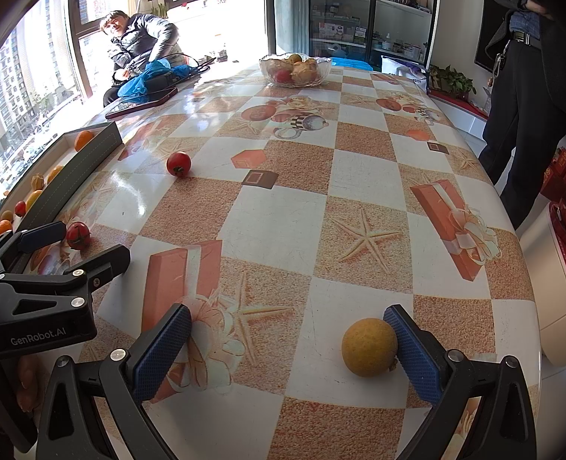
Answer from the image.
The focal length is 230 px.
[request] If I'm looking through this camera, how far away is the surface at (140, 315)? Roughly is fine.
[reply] 11 cm.
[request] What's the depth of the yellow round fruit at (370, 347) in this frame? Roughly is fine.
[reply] 8 cm.
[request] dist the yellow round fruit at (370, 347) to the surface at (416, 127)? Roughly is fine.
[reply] 28 cm.
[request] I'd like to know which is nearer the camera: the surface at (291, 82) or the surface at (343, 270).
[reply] The surface at (343, 270).
